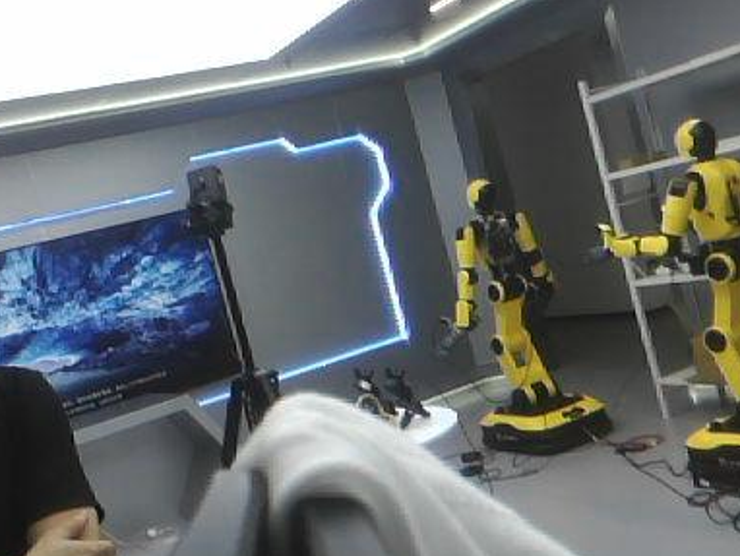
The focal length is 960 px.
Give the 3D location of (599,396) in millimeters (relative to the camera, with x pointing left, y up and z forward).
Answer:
(-1204, -627, 5225)

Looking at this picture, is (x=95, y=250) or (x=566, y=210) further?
(x=566, y=210)

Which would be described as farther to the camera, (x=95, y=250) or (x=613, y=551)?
(x=95, y=250)

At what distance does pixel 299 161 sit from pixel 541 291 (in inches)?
59.71

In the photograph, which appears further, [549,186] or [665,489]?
[549,186]

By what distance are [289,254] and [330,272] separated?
0.873 feet

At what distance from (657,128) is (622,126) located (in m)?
0.183

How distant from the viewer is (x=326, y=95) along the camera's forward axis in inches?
218.76

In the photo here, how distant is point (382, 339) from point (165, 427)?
4.803ft

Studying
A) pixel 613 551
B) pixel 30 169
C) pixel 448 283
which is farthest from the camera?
pixel 448 283

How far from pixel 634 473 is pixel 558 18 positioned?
9.671ft

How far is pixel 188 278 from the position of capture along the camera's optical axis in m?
4.749

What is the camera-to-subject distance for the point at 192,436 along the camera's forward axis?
4.484 meters

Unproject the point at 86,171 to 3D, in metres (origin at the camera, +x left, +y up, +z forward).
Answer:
(1.403, 0.530, 4.642)

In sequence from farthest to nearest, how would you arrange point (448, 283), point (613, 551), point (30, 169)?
point (448, 283)
point (30, 169)
point (613, 551)

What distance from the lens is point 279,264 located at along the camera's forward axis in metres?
5.178

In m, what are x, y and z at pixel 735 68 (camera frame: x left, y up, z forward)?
(-1.863, 1.078, 5.192)

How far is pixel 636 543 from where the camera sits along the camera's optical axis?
348.6 cm

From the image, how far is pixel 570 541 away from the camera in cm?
361.8

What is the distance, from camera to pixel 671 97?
5459 millimetres

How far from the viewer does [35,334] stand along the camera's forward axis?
4.399 m

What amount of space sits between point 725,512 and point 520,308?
1.495m

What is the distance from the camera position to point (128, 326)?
457.4 cm
